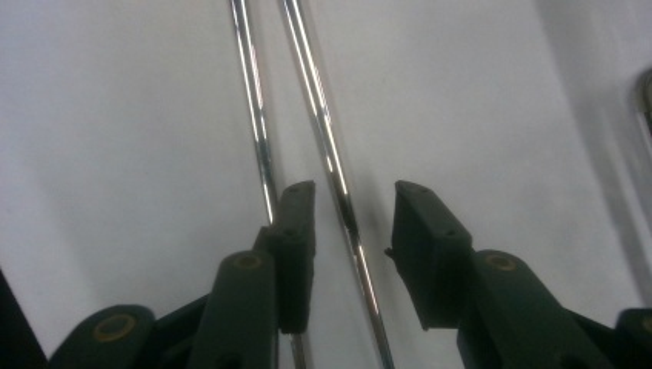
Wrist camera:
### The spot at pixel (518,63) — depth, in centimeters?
Maybe 12.2cm.

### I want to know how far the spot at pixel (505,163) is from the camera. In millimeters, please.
Close to 124mm.

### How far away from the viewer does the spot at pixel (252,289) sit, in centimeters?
Approximately 6.0cm.

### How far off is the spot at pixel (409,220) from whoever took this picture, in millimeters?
Depth: 85mm.

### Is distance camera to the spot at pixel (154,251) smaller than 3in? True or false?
false

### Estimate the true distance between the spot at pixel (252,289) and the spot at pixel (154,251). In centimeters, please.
Best guess: 7.9cm.

